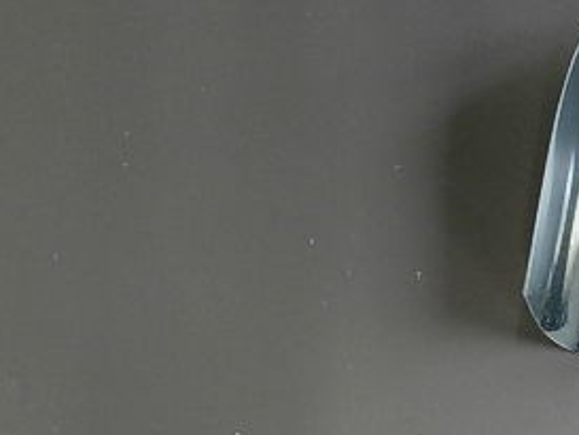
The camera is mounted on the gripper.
<question>The spot at pixel (478, 230) is how far from the camera in metres?</question>
<answer>About 0.373 m</answer>
<question>I want to know how far the spot at pixel (174, 370) is from the camera. In metres, please.</question>
<answer>About 0.386 m</answer>
<question>Say the depth of the spot at pixel (183, 329). In metres, please.</question>
<answer>About 0.387 m</answer>
<question>distance camera the spot at pixel (128, 155)
In metres, please.</question>
<answer>About 0.396 m</answer>
<question>What distance is the spot at pixel (471, 132) from the camera at in metres?</question>
<answer>About 0.376 m</answer>
<question>Quick check: how far is the spot at pixel (151, 240) from the spot at pixel (174, 370) in metres?</question>
<answer>About 0.051 m</answer>
<question>The spot at pixel (323, 37) is how far from the camera in metres?</question>
<answer>About 0.388 m</answer>
<question>What's the 3D distance the spot at pixel (323, 37) to the spot at pixel (128, 155) in metres?</question>
<answer>About 0.088 m</answer>
